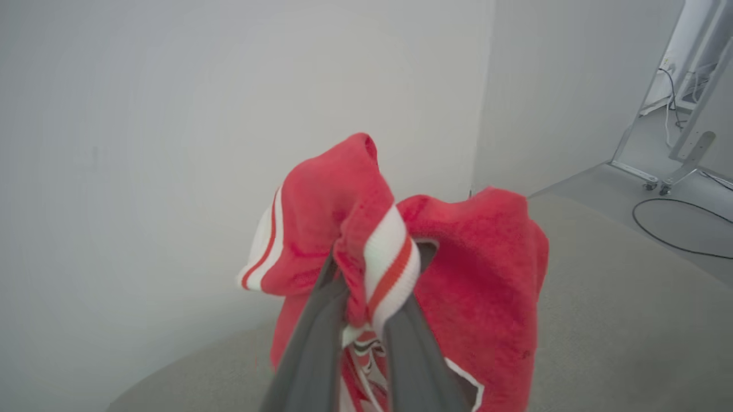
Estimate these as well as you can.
* **closest between pixel 202,23 and pixel 185,137:** pixel 202,23
* **pixel 448,143 distance from viewpoint:** 0.690 m
* **more distant of pixel 243,253 / pixel 638,348:** pixel 243,253
